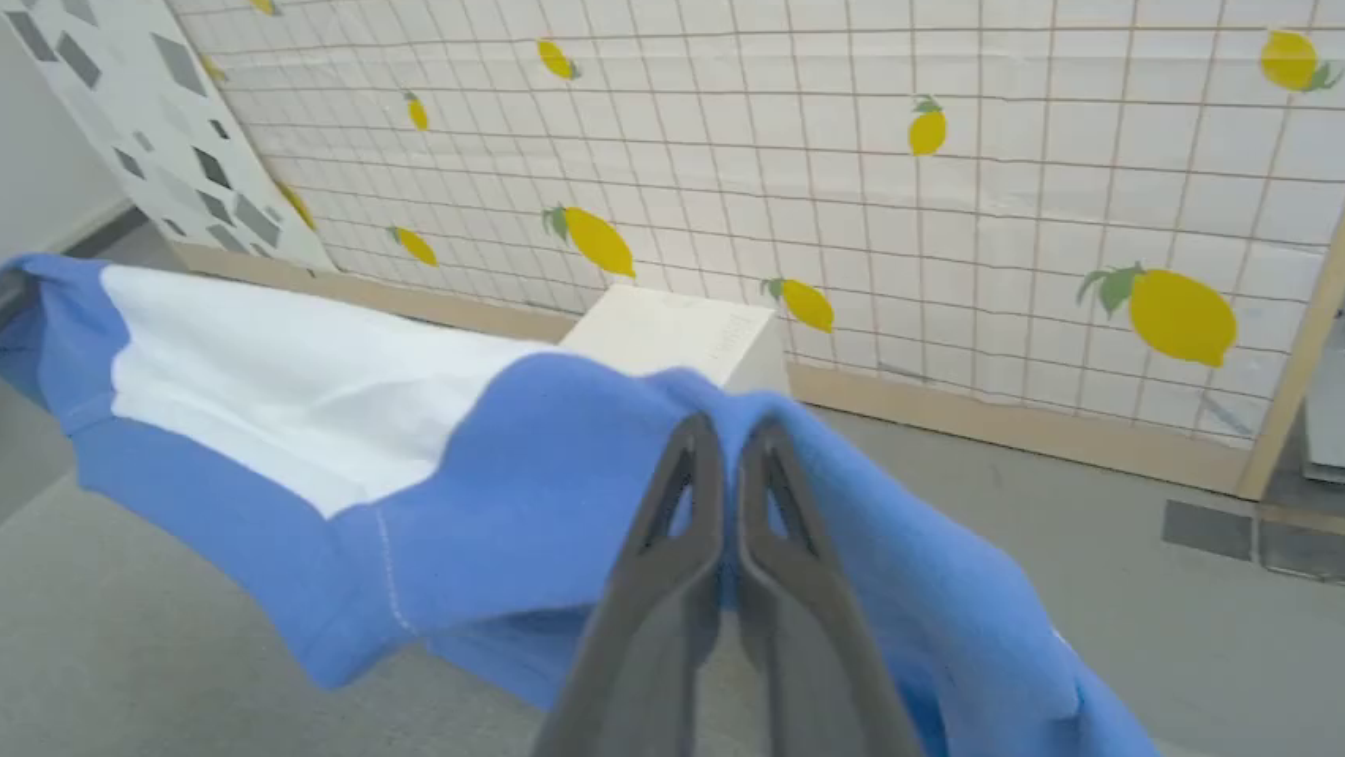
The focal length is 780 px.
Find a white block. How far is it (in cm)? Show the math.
Pixel: (651, 329)
Endpoints: (579, 322), (782, 355)
Apparent size = sqrt((782 - 579)**2 + (355 - 322)**2) = 206 px
Actual size ~ 23.9 cm
Depth = focal length * actual size / apparent size = 780 * 23.9 / 206 = 90.5 cm
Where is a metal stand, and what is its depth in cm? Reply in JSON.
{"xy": [1341, 455], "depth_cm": 64.4}
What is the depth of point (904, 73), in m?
0.604
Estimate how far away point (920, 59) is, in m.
0.589
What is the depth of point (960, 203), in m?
0.653
